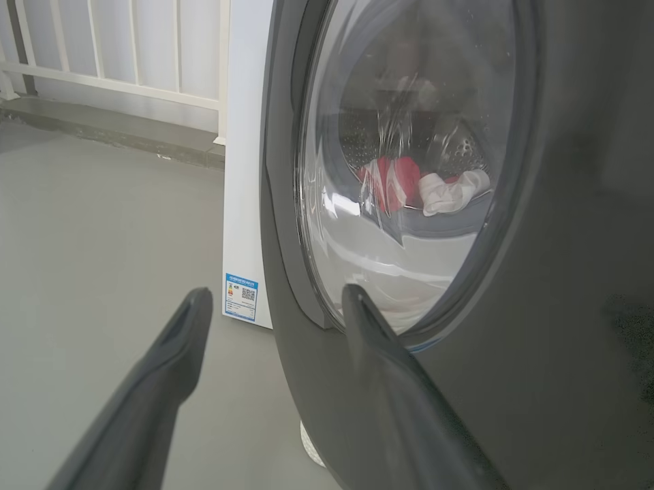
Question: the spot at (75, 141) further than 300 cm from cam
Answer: nope

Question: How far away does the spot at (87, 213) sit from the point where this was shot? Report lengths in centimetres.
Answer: I'd say 97.8 cm.

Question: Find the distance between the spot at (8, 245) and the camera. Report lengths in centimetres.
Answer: It's about 78.5 cm away.

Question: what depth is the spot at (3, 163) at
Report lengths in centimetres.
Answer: It's 116.0 cm away.

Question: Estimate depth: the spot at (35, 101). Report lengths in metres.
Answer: It's roughly 1.432 m from the lens.

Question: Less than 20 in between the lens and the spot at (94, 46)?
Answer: nope

